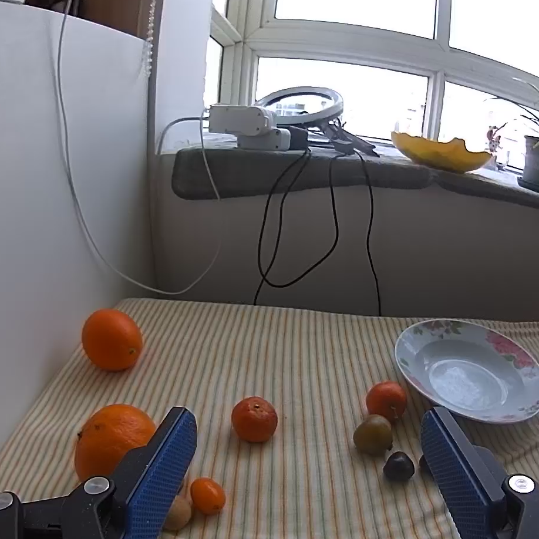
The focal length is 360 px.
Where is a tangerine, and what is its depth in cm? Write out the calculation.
Location: (255, 419)
Edge pixels: (231, 419), (278, 419)
Apparent span = 278 - 231 = 47 px
Actual span ≈ 3.9 cm
Distance from the camera = focal length · actual span / apparent span = 360 · 3.9 / 47 = 29.9 cm
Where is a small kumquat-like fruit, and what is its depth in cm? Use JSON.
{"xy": [208, 495], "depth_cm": 22.0}
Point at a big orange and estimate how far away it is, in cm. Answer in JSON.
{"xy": [111, 440], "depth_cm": 19.9}
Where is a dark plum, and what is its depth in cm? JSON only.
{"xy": [400, 466], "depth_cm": 25.5}
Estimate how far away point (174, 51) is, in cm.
48.6
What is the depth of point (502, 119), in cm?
113.3
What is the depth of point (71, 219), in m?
0.34
